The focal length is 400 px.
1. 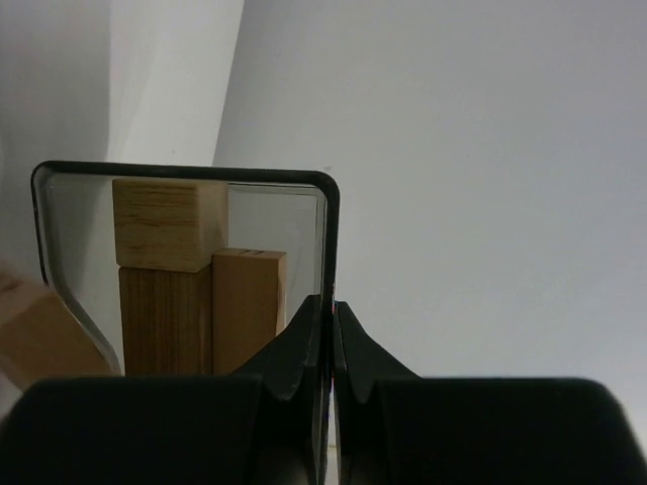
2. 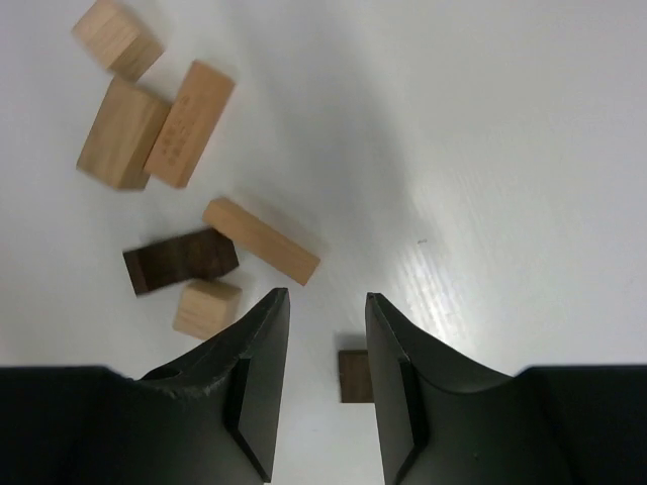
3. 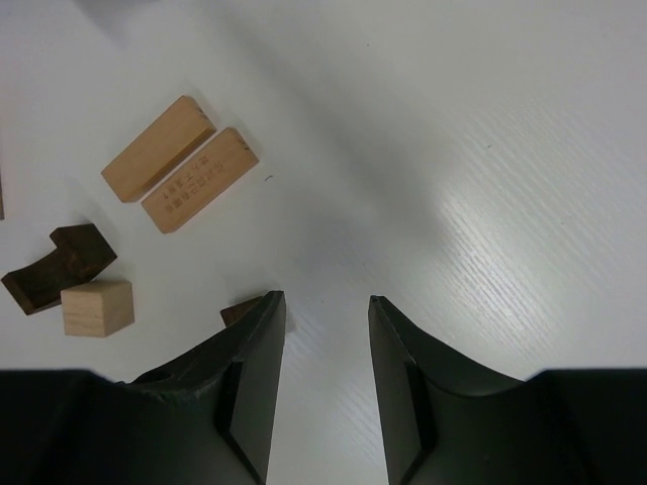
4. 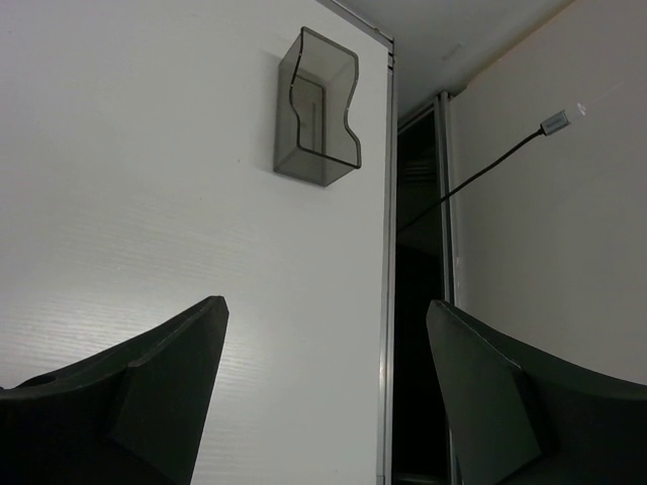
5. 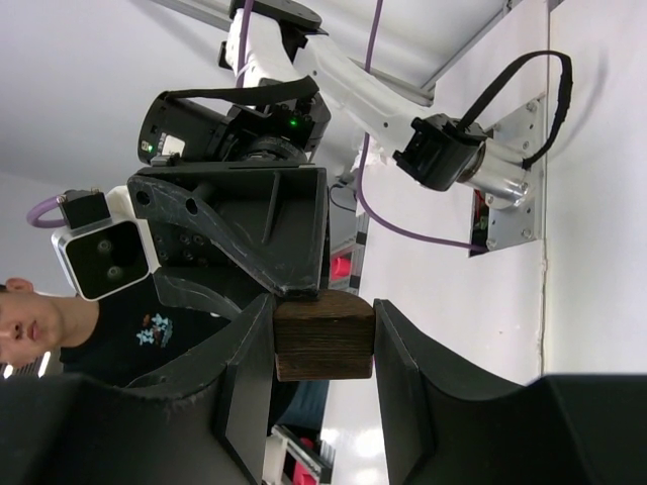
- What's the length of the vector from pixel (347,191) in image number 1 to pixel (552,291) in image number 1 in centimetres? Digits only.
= 32.0
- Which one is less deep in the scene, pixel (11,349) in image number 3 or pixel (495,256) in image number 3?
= pixel (495,256) in image number 3
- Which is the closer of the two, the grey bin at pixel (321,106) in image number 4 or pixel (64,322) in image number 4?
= pixel (64,322) in image number 4
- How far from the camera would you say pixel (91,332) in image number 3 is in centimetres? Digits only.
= 24.8
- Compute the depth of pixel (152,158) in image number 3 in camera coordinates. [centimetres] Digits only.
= 24.0
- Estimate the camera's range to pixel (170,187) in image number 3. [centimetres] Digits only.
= 24.1
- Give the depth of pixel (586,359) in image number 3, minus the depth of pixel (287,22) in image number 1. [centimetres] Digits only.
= -18.5
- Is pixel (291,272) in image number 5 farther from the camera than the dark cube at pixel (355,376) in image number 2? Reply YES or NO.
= NO
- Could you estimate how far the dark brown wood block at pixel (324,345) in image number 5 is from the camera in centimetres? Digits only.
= 13.7
